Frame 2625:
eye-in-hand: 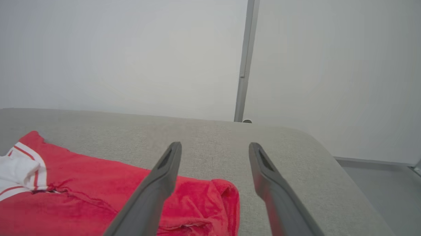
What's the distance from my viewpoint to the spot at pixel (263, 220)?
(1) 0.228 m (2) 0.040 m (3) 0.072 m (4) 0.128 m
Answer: 1
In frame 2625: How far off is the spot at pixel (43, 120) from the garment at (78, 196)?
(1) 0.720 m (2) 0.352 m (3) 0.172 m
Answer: 2
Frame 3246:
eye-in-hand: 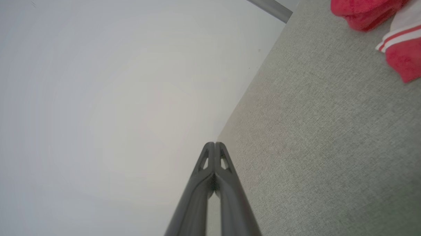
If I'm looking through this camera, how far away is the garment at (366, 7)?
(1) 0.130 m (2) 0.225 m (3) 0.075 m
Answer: 1
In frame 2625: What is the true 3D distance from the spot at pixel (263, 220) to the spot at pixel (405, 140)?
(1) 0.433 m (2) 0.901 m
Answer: 2
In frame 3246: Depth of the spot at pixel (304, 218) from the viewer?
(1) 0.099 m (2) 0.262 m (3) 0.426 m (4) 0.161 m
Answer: 4
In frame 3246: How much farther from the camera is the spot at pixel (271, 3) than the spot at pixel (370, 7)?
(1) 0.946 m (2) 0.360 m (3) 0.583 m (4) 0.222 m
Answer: 2
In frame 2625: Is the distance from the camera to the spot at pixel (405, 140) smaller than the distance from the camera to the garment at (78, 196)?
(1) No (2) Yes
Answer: 1
